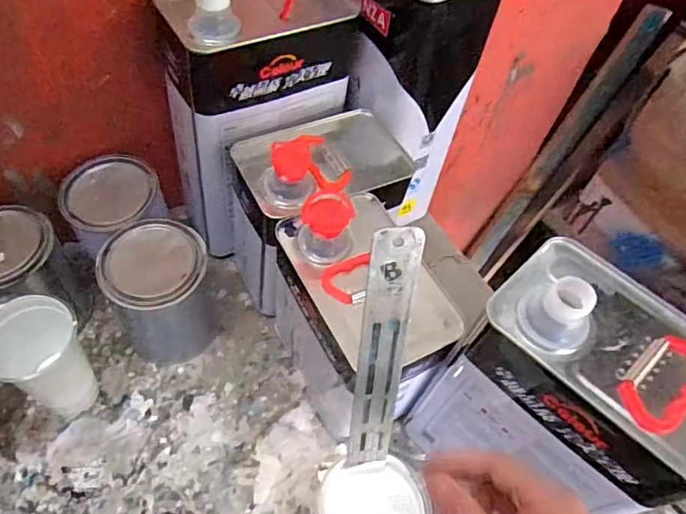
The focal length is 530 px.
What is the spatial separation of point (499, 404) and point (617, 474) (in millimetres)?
86

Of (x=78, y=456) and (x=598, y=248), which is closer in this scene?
(x=78, y=456)

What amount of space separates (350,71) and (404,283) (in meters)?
0.326

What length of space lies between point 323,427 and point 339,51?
1.315ft

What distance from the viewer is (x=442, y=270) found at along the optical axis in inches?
26.97

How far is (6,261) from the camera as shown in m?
0.487

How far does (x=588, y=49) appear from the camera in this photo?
72.7cm

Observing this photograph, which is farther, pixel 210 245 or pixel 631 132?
pixel 631 132

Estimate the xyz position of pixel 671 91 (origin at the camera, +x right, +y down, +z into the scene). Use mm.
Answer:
(403, -204, 704)

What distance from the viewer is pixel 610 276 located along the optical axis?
1.316 feet

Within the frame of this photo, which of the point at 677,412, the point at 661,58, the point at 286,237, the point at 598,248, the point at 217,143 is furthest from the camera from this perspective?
the point at 598,248

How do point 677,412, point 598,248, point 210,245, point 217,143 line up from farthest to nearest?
point 598,248, point 210,245, point 217,143, point 677,412

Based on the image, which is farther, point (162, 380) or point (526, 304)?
point (162, 380)

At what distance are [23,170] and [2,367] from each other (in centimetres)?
21.7

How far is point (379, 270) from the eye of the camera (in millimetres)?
324

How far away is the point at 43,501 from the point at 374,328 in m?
0.387

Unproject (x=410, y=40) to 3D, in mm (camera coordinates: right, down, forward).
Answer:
(60, -198, 498)

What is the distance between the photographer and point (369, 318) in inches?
13.42

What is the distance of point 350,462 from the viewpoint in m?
0.412

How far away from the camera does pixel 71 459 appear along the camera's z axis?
1.651 ft

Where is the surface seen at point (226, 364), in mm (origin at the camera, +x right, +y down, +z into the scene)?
(-134, 123, 589)

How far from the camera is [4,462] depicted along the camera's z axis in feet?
1.619

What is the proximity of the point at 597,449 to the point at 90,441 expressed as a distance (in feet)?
1.505
